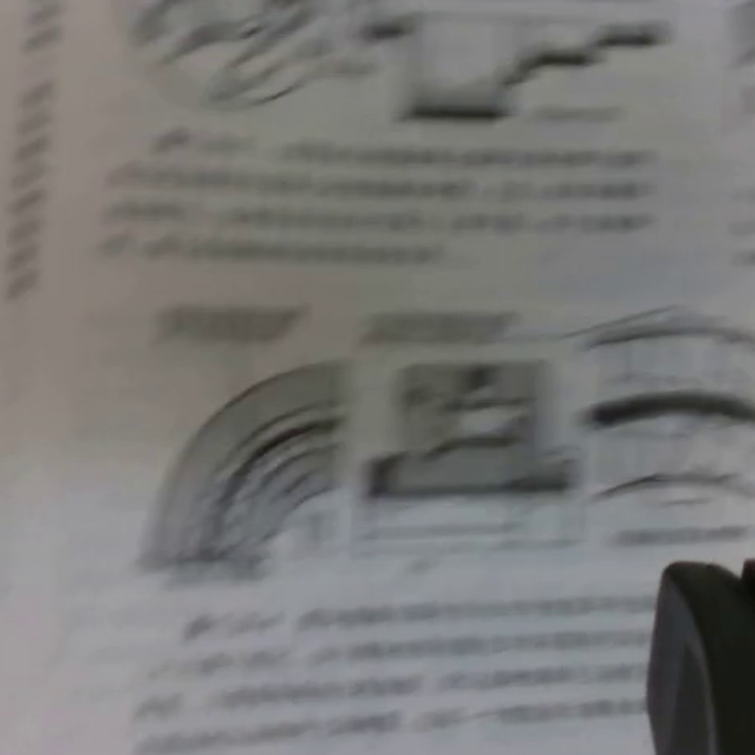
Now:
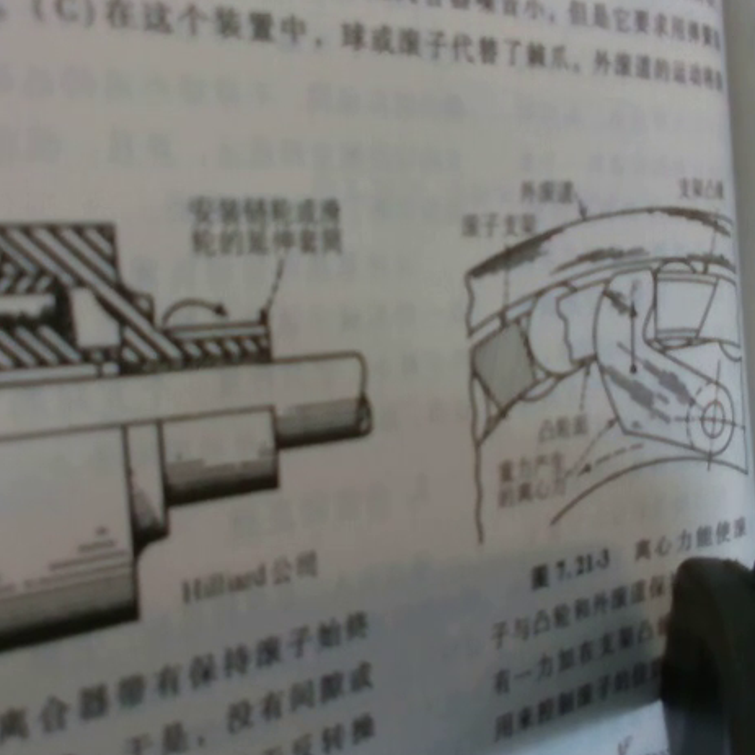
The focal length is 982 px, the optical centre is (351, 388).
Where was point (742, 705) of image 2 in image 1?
on the gripper
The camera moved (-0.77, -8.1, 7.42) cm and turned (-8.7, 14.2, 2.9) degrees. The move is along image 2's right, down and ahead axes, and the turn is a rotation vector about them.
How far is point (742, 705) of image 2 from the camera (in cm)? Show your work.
In image 1: it moves with the camera, so can't triangulate
Depth ≈ 8.1 cm
